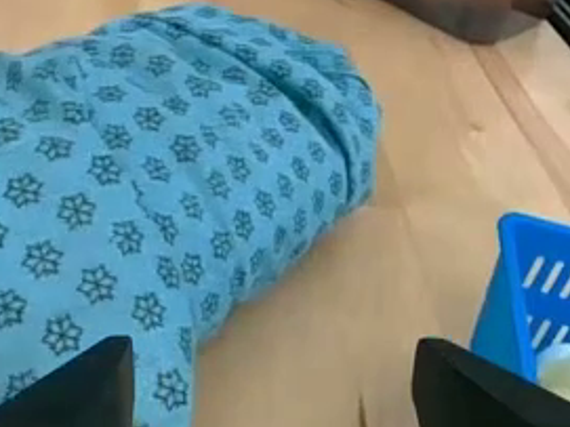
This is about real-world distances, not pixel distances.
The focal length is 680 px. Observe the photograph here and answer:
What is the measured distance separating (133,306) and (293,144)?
0.114 metres

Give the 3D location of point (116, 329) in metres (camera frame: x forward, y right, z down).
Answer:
(0.178, -0.045, 0.031)

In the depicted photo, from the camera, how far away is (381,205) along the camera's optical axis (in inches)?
14.65

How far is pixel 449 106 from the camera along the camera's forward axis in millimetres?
469

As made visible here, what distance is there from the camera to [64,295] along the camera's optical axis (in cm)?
17.6

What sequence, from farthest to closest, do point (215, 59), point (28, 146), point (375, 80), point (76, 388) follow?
1. point (375, 80)
2. point (215, 59)
3. point (28, 146)
4. point (76, 388)

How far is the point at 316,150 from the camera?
0.284 meters

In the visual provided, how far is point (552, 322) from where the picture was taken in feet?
0.940

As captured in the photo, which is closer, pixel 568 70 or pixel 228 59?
pixel 228 59

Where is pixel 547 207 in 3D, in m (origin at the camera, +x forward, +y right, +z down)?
(0.402, 0.146, -0.003)

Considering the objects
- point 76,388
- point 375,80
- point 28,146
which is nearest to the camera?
point 76,388

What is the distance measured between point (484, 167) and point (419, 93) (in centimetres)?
8.1

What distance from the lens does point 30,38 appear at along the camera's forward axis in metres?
0.430

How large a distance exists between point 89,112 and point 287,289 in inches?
5.12

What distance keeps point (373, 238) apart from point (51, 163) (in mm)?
191

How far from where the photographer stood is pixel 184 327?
0.194 metres

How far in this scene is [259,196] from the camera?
250mm

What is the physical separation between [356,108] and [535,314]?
0.116 m

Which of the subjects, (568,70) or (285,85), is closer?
(285,85)

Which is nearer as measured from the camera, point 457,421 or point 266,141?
point 457,421

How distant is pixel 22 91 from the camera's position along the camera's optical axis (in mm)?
218

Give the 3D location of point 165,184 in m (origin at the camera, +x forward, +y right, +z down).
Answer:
(0.220, -0.040, -0.010)

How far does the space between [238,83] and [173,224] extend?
88 mm
